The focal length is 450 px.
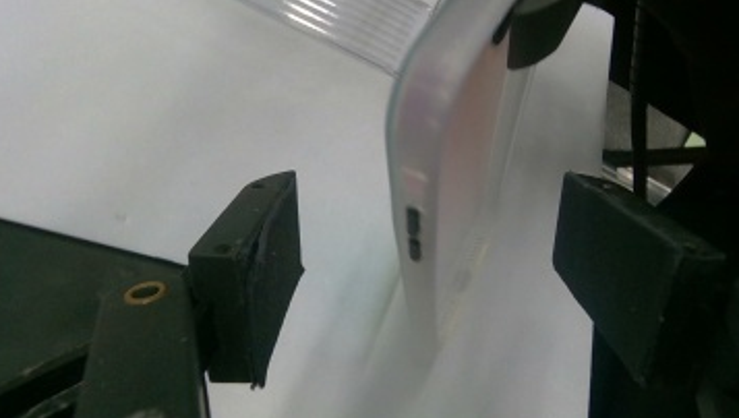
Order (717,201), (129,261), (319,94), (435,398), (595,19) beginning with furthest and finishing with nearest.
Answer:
1. (595,19)
2. (717,201)
3. (319,94)
4. (435,398)
5. (129,261)

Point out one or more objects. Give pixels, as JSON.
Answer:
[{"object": "translucent case", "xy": [452, 178]}]

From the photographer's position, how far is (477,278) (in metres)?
0.249

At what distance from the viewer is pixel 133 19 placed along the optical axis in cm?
26.1

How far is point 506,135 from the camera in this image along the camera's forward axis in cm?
30.7

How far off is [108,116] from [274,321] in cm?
19.2

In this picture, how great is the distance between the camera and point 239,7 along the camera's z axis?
0.291m

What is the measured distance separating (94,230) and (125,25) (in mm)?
129

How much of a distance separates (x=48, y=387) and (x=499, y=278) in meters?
0.224

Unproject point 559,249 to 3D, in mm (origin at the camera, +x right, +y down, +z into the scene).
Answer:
(46, 10, 108)

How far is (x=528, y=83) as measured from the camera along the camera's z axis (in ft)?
1.108

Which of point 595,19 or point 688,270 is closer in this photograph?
point 688,270

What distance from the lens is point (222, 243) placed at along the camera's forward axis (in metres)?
0.075

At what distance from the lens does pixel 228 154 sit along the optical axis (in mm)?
238

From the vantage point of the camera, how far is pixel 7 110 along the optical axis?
0.214 meters

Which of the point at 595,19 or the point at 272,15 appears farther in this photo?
the point at 595,19

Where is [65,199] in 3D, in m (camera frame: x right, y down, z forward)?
(-0.136, -0.004, 0.203)

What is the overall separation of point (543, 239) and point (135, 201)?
22.8cm
